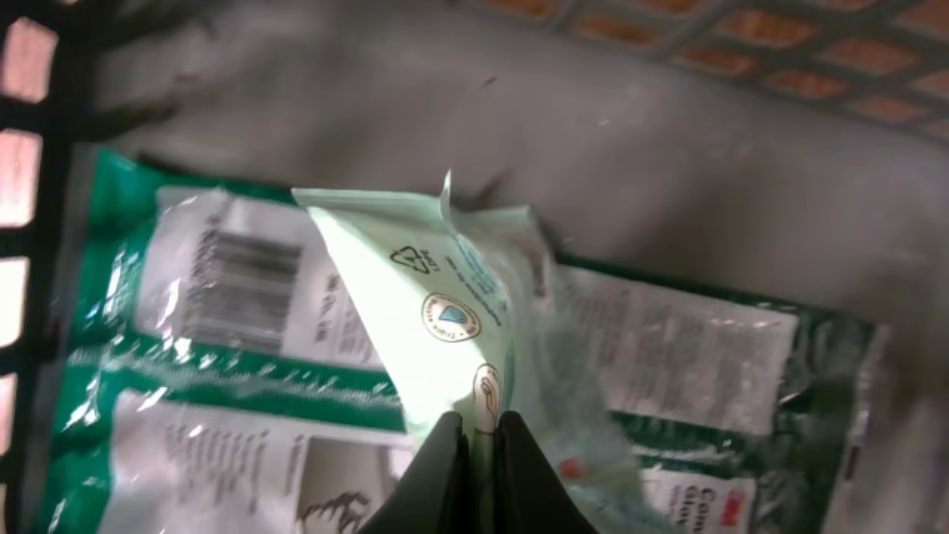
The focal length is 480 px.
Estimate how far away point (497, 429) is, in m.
0.087
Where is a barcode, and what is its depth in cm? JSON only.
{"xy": [245, 267], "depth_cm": 15.7}
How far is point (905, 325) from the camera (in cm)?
21.0
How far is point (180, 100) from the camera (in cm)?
15.8
